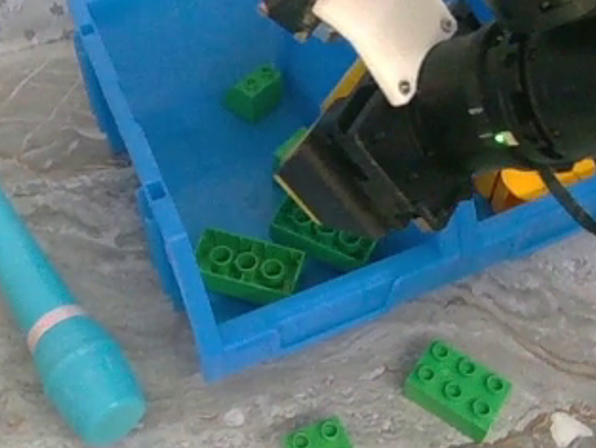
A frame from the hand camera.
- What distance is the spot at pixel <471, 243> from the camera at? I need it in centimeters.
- About 42 cm
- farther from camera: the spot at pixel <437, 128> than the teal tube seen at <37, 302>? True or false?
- False
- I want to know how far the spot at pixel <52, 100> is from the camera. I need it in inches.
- About 22 in
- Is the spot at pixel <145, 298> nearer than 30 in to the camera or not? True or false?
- True
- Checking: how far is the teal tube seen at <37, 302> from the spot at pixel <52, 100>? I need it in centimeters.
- About 20 cm
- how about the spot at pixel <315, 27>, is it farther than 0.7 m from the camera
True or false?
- False
